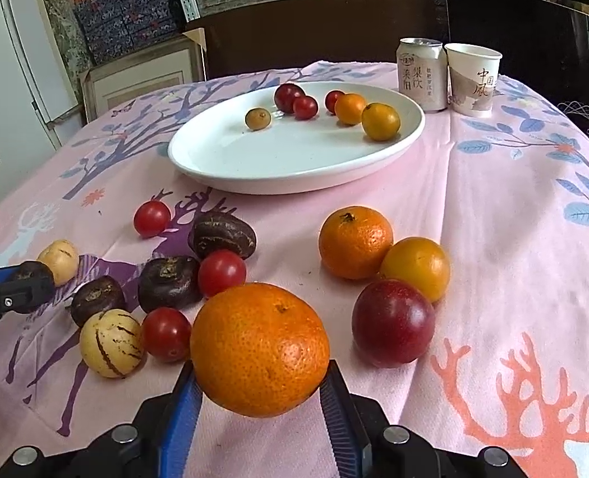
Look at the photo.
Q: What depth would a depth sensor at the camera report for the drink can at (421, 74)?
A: 0.364 m
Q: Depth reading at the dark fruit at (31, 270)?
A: 0.188 m
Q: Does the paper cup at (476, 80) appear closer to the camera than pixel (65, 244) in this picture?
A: no
